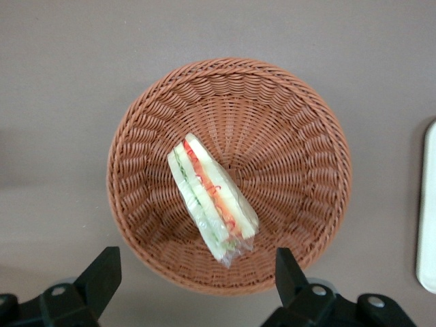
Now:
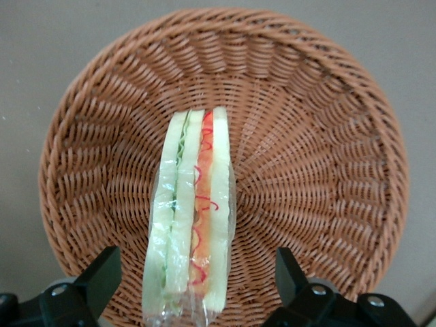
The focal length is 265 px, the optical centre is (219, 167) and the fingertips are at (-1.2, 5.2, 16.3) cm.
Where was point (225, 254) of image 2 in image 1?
[237, 206]
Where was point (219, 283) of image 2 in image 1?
[243, 221]
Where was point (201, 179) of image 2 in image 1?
[203, 179]
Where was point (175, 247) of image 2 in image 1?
[211, 220]
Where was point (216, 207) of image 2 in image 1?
[219, 187]
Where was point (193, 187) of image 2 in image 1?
[202, 186]
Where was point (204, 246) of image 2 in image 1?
[224, 209]
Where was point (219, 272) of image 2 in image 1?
[239, 216]
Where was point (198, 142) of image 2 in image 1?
[189, 161]
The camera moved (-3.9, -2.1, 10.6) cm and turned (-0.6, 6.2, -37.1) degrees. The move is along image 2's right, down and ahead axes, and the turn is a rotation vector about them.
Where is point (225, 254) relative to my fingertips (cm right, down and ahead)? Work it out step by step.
Same point in image 1: (237, 206)
Lens distortion: small
With the camera's turn undone = (237, 206) rotated by (0.6, -6.2, 37.1) degrees = (184, 197)
Disparity in y = 197 - 254 = -57 px
Pixels from centre = 197 - 167 = 30 px
Depth = (focal length × move down - pixels from centre × move ahead) / disparity = (265 × (-2.1) - 30 × 10.6) / (-57) = (-556.5 - 318) / (-57) = -874.5 / (-57) = 15.3 cm
Right of the camera = (x - centre x) × depth / focal length = (225 - 219) × 15.3 / 265 = 0.3 cm
Down from the camera = (y - centre y) × depth / focal length = (254 - 167) × 15.3 / 265 = 5.0 cm
Offset = (right, down, depth) - fingertips = (0.3, 5.0, 15.3) - (-1.2, 5.2, 16.3) = (1.5, -0.2, -1.0) cm
Between the fingers? yes
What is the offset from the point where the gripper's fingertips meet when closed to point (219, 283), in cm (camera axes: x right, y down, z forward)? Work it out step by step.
Same point in image 1: (243, 221)
Lens distortion: small
With the camera's turn undone = (243, 221) rotated by (0.6, -6.2, 37.1) degrees = (180, 213)
Disparity in y = 213 - 283 = -70 px
Pixels from centre = 213 - 167 = 46 px
Depth = (focal length × move down - pixels from centre × move ahead) / disparity = (265 × (-2.1) - 46 × 10.6) / (-70) = (-556.5 - 487.6) / (-70) = -1044.1 / (-70) = 14.9 cm
Right of the camera = (x - centre x) × depth / focal length = (219 - 219) × 14.9 / 265 = 0.0 cm
Down from the camera = (y - centre y) × depth / focal length = (283 - 167) × 14.9 / 265 = 6.5 cm
Offset = (right, down, depth) - fingertips = (0.0, 6.5, 14.9) - (-1.2, 5.2, 16.3) = (1.2, 1.3, -1.4) cm
Between the fingers? maybe
